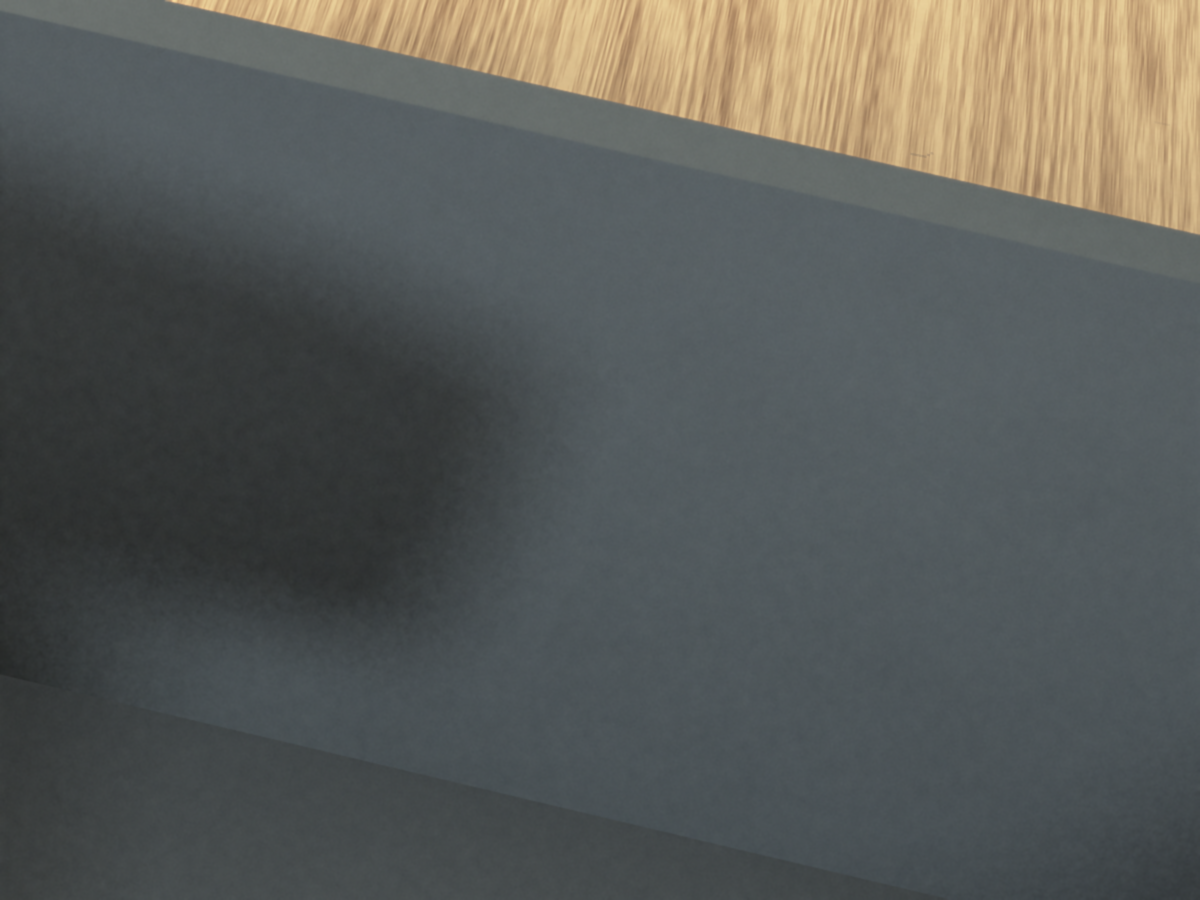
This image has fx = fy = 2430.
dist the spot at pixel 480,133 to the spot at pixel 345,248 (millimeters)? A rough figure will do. Roughly 32 millimeters in a straight line.
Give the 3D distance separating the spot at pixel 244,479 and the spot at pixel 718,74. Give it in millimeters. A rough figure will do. That's roughly 220 millimeters.
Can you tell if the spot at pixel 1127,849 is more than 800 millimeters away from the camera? no
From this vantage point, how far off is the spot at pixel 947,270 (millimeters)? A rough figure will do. Maybe 311 millimeters.
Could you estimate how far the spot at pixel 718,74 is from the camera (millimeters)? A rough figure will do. That's 561 millimeters.
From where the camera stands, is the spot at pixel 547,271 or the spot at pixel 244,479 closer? I'd say the spot at pixel 547,271.
